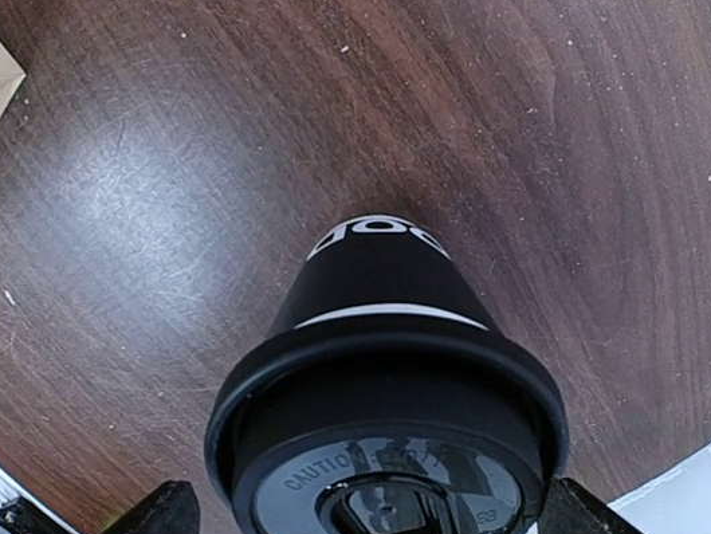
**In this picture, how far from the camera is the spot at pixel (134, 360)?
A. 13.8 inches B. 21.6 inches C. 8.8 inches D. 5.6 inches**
C

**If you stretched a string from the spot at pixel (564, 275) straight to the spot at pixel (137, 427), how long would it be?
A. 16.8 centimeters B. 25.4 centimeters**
B

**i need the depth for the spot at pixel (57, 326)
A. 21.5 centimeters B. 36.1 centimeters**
A

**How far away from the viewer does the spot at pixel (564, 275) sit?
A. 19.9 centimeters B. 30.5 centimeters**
A

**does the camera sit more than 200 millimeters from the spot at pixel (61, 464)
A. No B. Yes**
B

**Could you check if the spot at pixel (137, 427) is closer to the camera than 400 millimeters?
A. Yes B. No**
A

